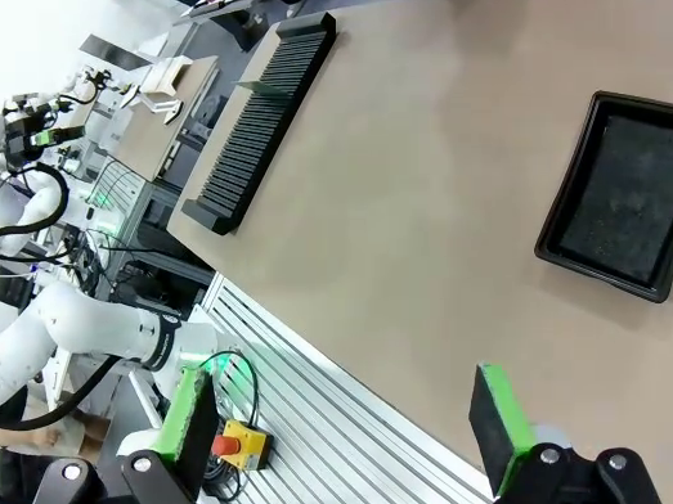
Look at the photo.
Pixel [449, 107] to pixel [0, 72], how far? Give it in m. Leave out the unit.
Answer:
4.30
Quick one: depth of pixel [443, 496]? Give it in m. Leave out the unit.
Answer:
0.56
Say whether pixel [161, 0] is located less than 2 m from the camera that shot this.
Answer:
no
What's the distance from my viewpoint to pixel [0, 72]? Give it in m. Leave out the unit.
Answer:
3.16
